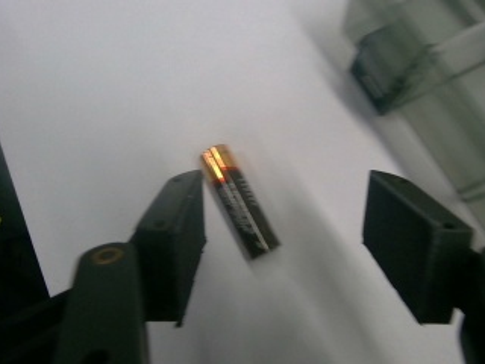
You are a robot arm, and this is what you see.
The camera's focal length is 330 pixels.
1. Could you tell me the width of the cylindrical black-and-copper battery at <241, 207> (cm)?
roughly 1.3 cm
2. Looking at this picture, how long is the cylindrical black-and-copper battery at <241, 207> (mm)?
roughly 49 mm
